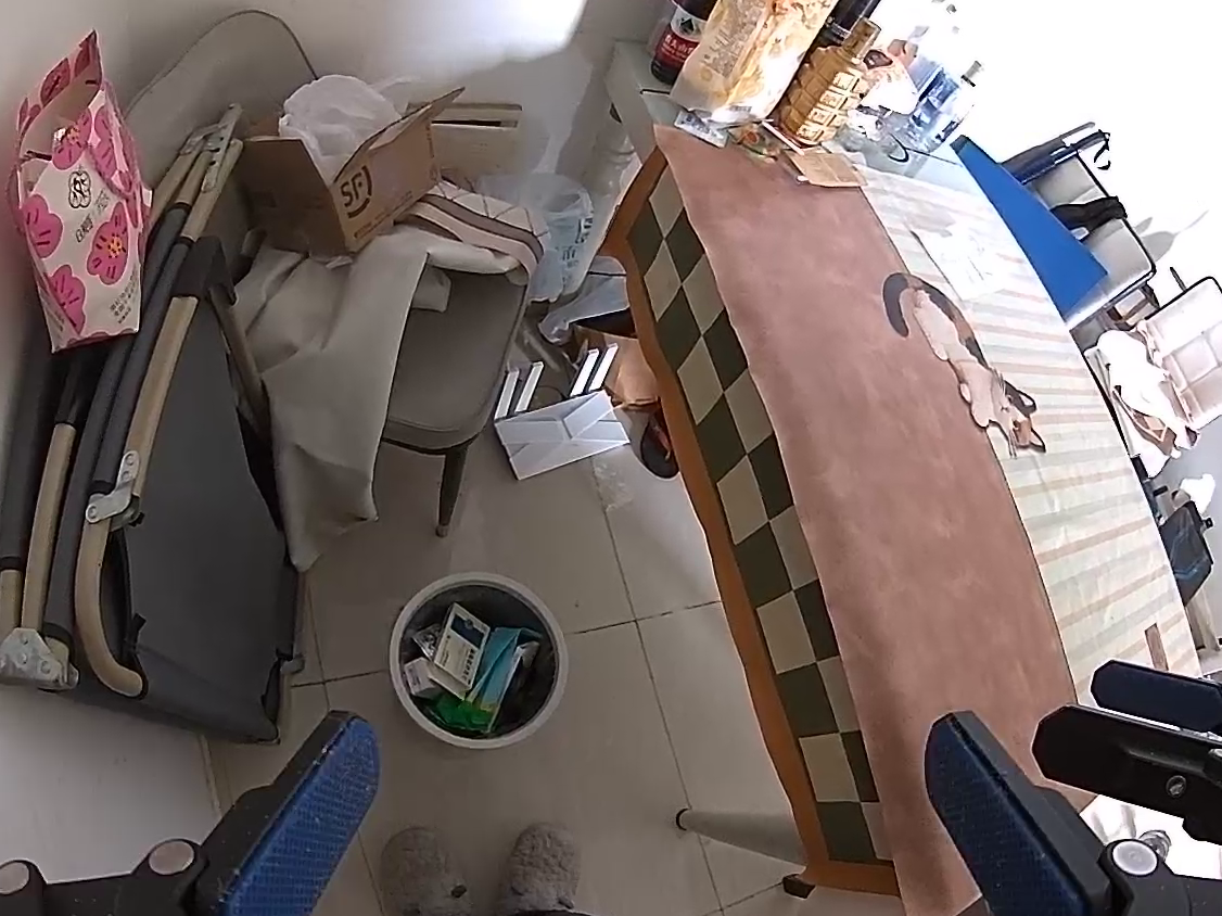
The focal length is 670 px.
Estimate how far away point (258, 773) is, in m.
0.901
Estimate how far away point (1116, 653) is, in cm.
68.8
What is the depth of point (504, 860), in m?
1.004
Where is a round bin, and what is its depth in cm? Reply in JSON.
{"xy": [494, 600], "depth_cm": 95.5}
